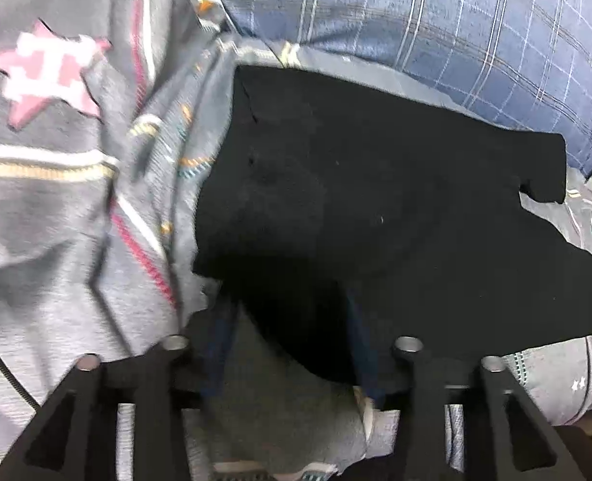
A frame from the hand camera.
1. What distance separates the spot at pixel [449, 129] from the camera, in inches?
About 11.3 inches
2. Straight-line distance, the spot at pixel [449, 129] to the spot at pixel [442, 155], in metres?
About 0.061 metres
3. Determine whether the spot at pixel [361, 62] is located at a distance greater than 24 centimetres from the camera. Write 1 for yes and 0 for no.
1
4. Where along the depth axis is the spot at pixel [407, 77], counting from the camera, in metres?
About 0.368 metres
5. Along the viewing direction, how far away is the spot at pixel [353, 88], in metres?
About 0.280 metres
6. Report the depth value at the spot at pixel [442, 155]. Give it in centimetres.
About 25.5 centimetres
